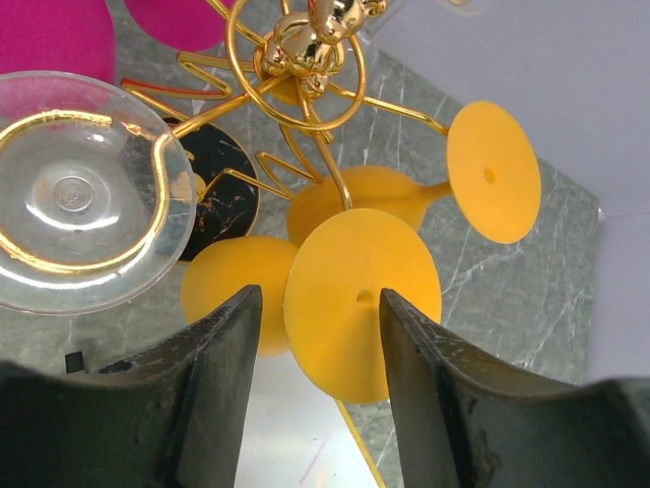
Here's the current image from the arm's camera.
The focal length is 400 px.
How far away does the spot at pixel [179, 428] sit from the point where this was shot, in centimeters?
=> 7.3 cm
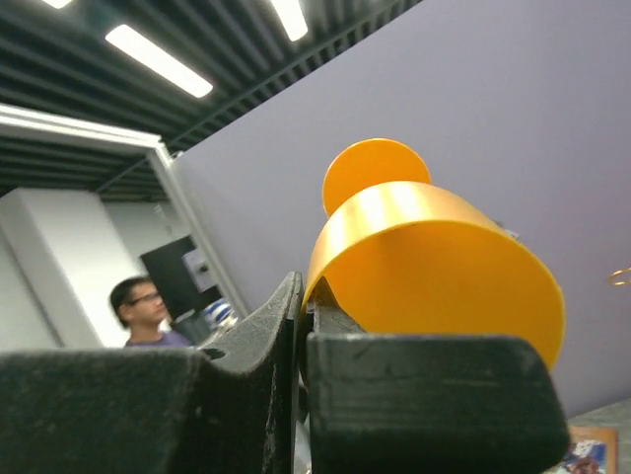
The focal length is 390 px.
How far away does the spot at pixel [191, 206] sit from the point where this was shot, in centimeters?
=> 89.4 cm
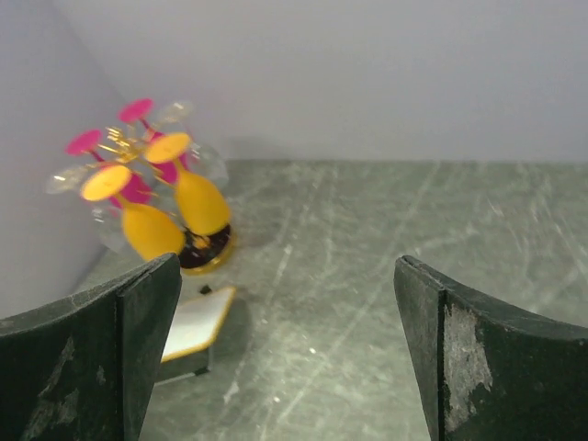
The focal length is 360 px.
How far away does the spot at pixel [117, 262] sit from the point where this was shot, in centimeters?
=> 88.9 cm
